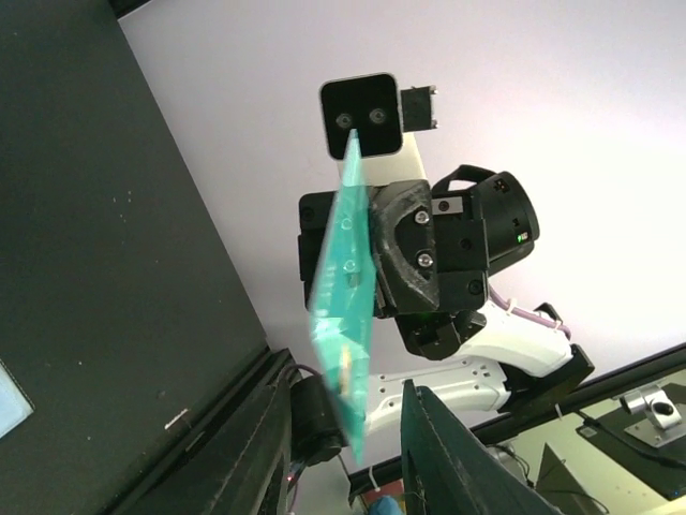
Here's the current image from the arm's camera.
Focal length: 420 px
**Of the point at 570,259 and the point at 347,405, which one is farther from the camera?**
the point at 570,259

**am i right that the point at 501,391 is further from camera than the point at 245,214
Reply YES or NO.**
NO

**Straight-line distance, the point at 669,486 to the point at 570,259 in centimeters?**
approx. 38.7cm

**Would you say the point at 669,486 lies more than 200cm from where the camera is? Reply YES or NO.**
NO

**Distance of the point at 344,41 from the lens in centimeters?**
approx. 76.6cm

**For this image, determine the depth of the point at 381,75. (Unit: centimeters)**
approx. 21.7cm

